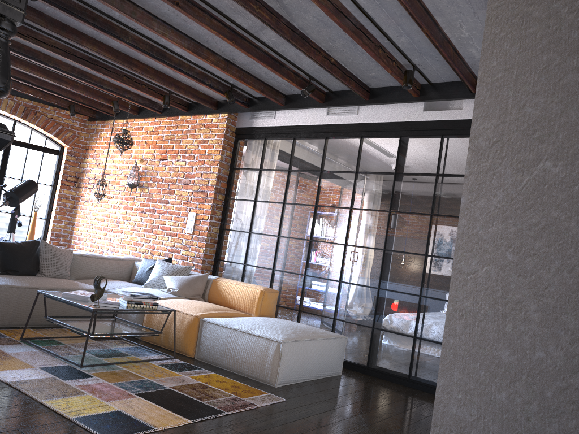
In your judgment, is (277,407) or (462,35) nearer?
(277,407)

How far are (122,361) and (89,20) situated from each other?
2764 millimetres

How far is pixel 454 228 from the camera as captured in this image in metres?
4.46

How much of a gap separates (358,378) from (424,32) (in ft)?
9.60

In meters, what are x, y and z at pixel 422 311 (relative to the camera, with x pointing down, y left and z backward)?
(0.82, -1.20, -4.51)

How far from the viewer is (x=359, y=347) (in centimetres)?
481

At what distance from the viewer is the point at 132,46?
177 inches

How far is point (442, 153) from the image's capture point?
15.2 ft

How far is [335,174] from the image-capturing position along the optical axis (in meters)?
5.28

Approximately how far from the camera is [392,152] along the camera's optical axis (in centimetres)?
493

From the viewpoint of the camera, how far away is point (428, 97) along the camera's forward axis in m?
4.53

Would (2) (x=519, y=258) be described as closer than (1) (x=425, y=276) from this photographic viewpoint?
Yes

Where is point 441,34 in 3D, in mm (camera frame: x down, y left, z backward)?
(-1306, -1072, -3528)

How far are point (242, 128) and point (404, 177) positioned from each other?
2.25 metres

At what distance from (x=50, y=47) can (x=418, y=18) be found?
3.64 metres

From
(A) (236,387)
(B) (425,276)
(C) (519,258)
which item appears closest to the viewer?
(C) (519,258)

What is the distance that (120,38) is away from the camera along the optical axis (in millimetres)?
4383

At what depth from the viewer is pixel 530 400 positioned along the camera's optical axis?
57 centimetres

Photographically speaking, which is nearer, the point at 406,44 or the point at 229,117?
the point at 406,44

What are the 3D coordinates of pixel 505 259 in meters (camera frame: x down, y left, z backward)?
(0.05, -0.26, -0.60)

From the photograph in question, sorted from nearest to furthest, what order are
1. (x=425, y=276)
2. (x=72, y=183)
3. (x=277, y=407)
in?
(x=277, y=407)
(x=425, y=276)
(x=72, y=183)

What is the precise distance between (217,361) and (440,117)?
2.95 metres

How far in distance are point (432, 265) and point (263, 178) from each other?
225 centimetres
